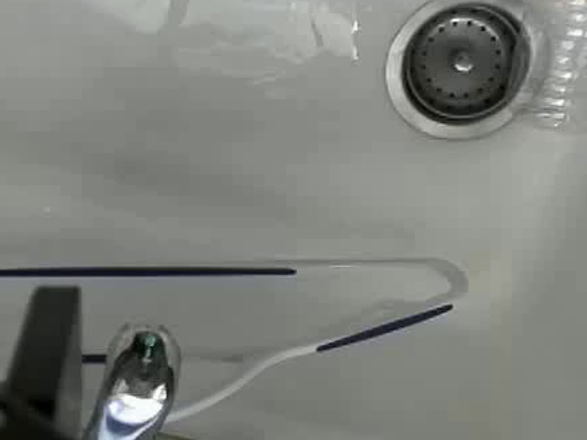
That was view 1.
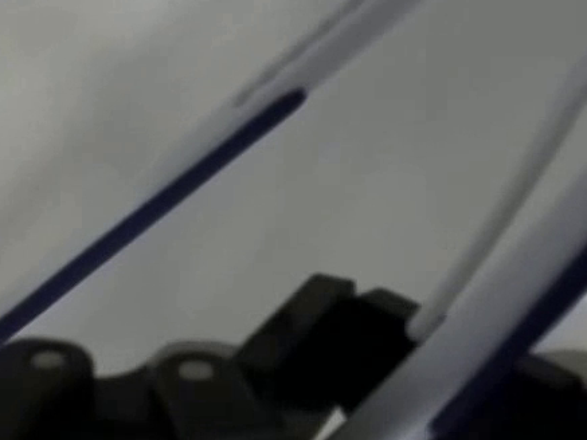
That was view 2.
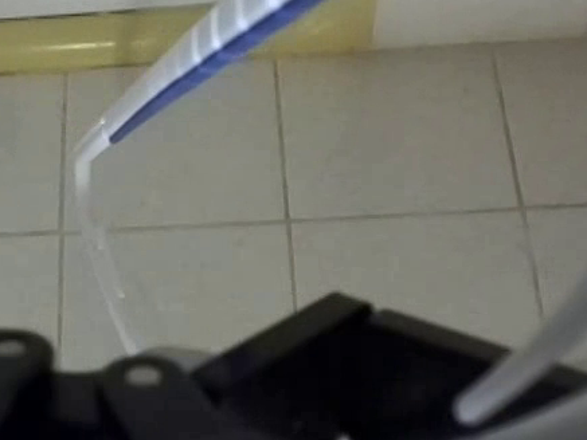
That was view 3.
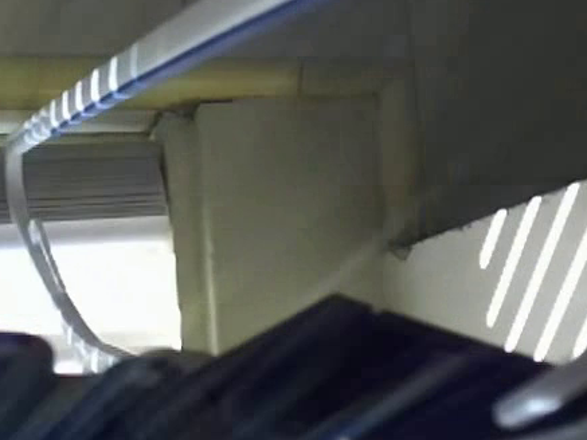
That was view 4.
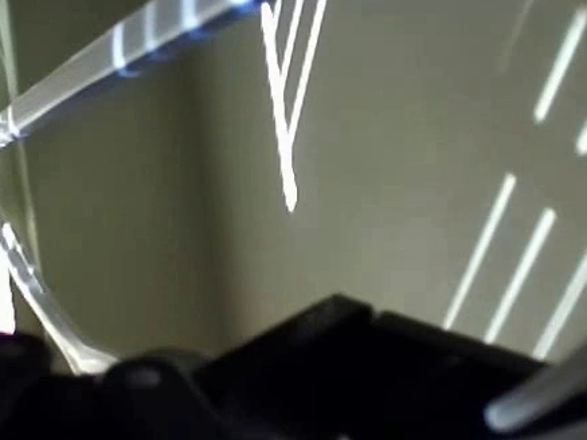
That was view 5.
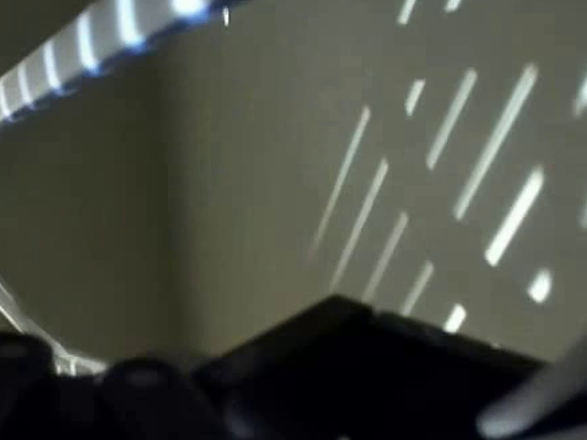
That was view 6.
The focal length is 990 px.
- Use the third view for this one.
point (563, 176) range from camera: 497 millimeters.
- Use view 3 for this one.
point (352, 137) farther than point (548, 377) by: 365 millimeters.
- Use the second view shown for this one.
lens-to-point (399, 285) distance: 285 millimeters.
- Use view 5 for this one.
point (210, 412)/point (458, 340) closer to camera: Point (210, 412).
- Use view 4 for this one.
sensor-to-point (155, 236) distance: 462 millimeters.
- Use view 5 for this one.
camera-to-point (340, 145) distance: 333 millimeters.
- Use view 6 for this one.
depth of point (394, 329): 142 millimeters.
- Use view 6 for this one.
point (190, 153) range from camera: 433 millimeters.
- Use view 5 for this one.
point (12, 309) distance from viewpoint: 417 millimeters.
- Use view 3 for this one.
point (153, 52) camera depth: 503 millimeters.
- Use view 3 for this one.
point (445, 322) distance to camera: 464 millimeters.
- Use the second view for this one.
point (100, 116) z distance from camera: 375 millimeters.
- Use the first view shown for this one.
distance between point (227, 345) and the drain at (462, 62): 262 millimeters.
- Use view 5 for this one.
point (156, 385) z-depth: 119 millimeters.
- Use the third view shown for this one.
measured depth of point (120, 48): 501 millimeters.
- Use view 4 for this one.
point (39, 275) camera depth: 444 millimeters.
